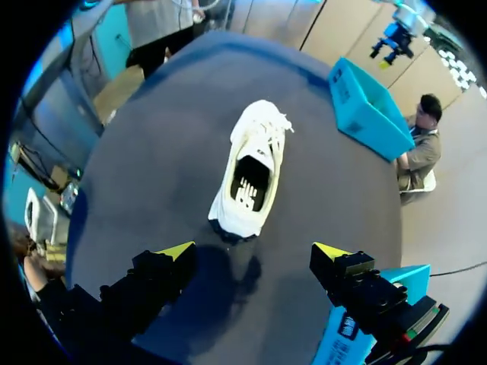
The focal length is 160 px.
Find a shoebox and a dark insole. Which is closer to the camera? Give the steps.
Shoebox: pixel (367, 113), depth ~ 32.7 cm
Dark insole: pixel (249, 170), depth ~ 22.4 cm
Compare the depths: 22.4 < 32.7
Closer to the camera: dark insole
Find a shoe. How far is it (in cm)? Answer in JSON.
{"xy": [246, 216], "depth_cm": 18.7}
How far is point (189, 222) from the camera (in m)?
0.26
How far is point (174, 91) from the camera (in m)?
0.35
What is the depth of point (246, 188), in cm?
21.5
